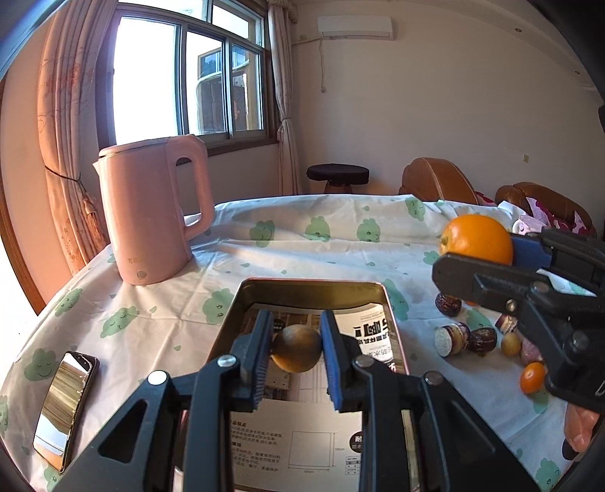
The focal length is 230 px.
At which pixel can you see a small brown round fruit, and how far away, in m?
(297,349), 0.103 m

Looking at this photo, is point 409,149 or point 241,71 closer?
point 241,71

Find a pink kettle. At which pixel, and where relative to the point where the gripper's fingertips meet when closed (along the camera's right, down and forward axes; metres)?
(151, 212), offset (-0.205, -0.101, 0.149)

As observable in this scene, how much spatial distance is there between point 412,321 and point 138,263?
1.236 feet

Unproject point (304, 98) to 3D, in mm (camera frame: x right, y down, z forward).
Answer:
(91, -1761, 2098)

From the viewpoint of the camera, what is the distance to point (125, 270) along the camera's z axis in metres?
0.291

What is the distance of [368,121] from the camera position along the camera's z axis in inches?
79.99

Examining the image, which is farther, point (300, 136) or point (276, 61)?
point (300, 136)

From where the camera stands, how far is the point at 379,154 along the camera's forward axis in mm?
2174

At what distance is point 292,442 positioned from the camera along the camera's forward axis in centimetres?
13.2

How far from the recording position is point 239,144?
1604mm

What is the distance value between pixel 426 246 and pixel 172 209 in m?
0.436

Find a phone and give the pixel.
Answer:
(64, 403)

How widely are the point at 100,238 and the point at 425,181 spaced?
1.811 meters

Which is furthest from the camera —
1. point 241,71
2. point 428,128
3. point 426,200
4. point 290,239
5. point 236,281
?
point 428,128

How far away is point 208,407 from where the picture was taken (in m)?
0.055

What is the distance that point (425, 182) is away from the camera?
1350 millimetres

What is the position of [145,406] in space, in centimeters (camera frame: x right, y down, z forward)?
(-4.9, 4.8, 5.2)

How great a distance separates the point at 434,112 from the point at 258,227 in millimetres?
2483

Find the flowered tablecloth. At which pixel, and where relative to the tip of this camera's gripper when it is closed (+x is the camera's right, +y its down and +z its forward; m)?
(303, 235), offset (0.012, -0.076, 0.268)

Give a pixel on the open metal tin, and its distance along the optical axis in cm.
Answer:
(314, 287), 24.0 cm

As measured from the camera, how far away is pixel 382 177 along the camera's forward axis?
2286 mm
